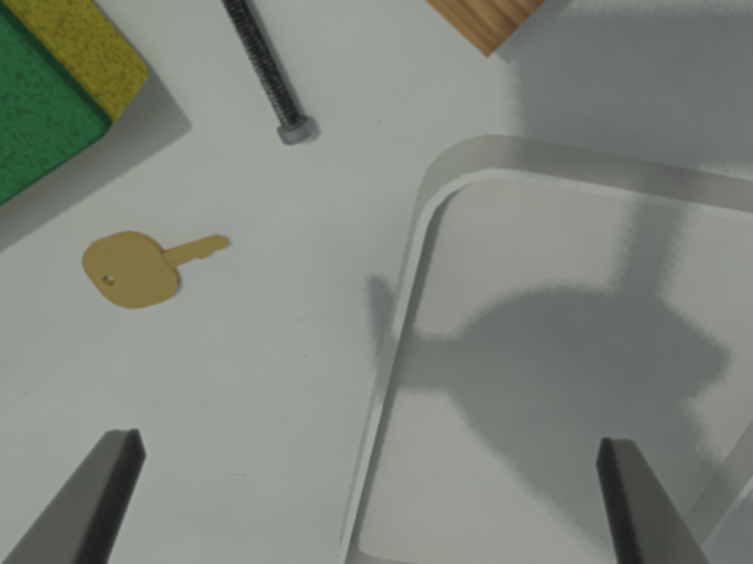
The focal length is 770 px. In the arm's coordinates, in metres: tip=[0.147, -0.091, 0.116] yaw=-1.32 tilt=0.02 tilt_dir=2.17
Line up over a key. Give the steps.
Key: pixel (141, 266)
Going straight down, the gripper lands at: (400, 117)
Gap right in the picture ≈ -0.081 m
Gap up in the picture ≈ -0.051 m
Picture right, in the arm's axes = (cos(yaw), sin(yaw)) = (cos(-1.32), sin(-1.32)) = (0.248, -0.969)
Picture up, in the arm's axes = (-sin(yaw), cos(yaw)) = (0.969, 0.248)
Move = gap right × picture right + gap up × picture up = -0.081 × (0.248, -0.969) + (-0.051) × (0.969, 0.248) = (-0.070, 0.066) m
Goal = tip + move = (0.147, -0.091) + (-0.070, 0.066) = (0.077, -0.025) m
Length of the move = √((-0.070)² + 0.066²) = 0.096 m
Already lined up (within 0.02 m)? 0.096 ≥ 0.02, so no
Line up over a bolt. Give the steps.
Bolt: pixel (268, 71)
Going straight down, the gripper lands at: (400, 117)
Gap right in the picture ≈ -0.033 m
Gap up in the picture ≈ 0.015 m
Picture right, in the arm's axes = (cos(yaw), sin(yaw)) = (cos(-1.32), sin(-1.32)) = (0.248, -0.969)
Picture up, in the arm's axes = (-sin(yaw), cos(yaw)) = (0.969, 0.248)
Move = gap right × picture right + gap up × picture up = -0.033 × (0.248, -0.969) + 0.015 × (0.969, 0.248) = (0.006, 0.036) m
Goal = tip + move = (0.147, -0.091) + (0.006, 0.036) = (0.153, -0.055) m
Length of the move = √(0.006² + 0.036²) = 0.036 m
Already lined up (within 0.02 m)? 0.036 ≥ 0.02, so no
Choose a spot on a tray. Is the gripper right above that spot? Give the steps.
Tray: pixel (595, 348)
Going straight down, the gripper lands at: (400, 117)
Gap right in the picture ≈ 0.065 m
Gap up in the picture ≈ -0.082 m
Picture right, in the arm's axes = (cos(yaw), sin(yaw)) = (cos(-1.32), sin(-1.32)) = (0.248, -0.969)
Picture up, in the arm's axes = (-sin(yaw), cos(yaw)) = (0.969, 0.248)
Move = gap right × picture right + gap up × picture up = 0.065 × (0.248, -0.969) + (-0.082) × (0.969, 0.248) = (-0.063, -0.083) m
Goal = tip + move = (0.147, -0.091) + (-0.063, -0.083) = (0.084, -0.174) m
Length of the move = √((-0.063)² + (-0.083)²) = 0.104 m
Lined up (within 0.02 m)? 0.104 ≥ 0.02, so no
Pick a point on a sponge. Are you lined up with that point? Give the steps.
Sponge: pixel (2, 101)
Going straight down, the gripper lands at: (400, 117)
Gap right in the picture ≈ -0.088 m
Gap up in the picture ≈ 0.019 m
Picture right, in the arm's axes = (cos(yaw), sin(yaw)) = (cos(-1.32), sin(-1.32)) = (0.248, -0.969)
Picture up, in the arm's axes = (-sin(yaw), cos(yaw)) = (0.969, 0.248)
Move = gap right × picture right + gap up × picture up = -0.088 × (0.248, -0.969) + 0.019 × (0.969, 0.248) = (-0.003, 0.090) m
Goal = tip + move = (0.147, -0.091) + (-0.003, 0.090) = (0.144, -0.001) m
Length of the move = √((-0.003)² + 0.090²) = 0.090 m
Lined up (within 0.02 m)? 0.090 ≥ 0.02, so no
